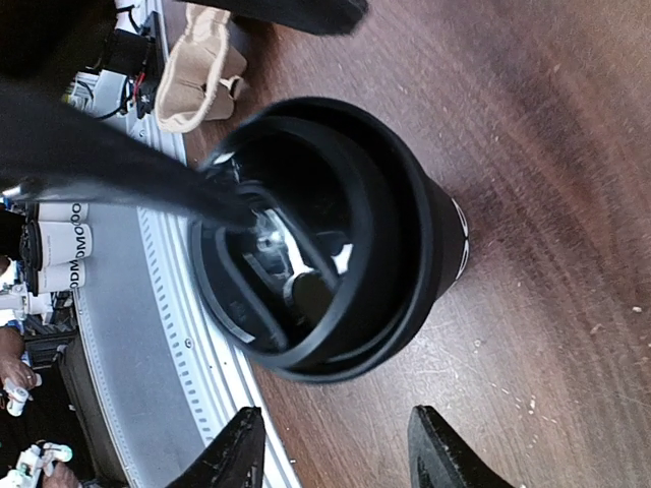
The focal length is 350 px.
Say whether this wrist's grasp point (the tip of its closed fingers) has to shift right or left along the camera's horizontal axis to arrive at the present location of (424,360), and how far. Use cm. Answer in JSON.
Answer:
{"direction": "right", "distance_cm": 5.4}

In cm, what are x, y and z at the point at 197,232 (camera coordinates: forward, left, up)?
(10.5, 4.2, 0.3)

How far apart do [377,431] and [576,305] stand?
0.483 ft

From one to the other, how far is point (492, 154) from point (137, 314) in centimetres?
44.2

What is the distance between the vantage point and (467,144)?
0.576 feet

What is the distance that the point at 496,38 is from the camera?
0.161m

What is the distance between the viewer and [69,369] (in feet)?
2.474

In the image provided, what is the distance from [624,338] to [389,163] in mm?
155

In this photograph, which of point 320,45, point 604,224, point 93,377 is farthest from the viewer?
point 93,377

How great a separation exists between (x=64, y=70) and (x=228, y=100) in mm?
220

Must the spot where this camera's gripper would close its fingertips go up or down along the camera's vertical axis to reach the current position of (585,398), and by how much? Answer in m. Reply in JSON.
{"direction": "down", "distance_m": 0.028}

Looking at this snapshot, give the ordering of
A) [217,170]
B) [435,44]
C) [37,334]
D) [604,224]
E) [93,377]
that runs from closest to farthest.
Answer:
[217,170] < [604,224] < [435,44] < [93,377] < [37,334]

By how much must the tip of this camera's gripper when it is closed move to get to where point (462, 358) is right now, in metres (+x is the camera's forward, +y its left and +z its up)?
(0.085, -0.072, -0.011)

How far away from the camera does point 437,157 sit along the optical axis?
186 millimetres

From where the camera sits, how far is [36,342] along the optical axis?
2091mm

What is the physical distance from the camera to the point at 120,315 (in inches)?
17.48

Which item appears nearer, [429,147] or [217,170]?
[217,170]

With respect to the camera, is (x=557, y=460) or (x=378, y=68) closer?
(x=557, y=460)

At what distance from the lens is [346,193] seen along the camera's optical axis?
0.080m

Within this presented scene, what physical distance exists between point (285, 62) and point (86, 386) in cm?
89.4

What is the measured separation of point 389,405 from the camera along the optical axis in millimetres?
202

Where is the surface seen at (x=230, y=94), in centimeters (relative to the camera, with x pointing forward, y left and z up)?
(28.5, 9.1, 13.4)

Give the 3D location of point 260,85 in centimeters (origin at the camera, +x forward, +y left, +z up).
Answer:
(26.9, 5.9, 13.2)

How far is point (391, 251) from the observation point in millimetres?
80

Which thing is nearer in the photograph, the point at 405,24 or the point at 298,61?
the point at 405,24

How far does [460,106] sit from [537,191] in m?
0.065

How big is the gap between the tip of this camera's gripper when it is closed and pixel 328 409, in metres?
0.153
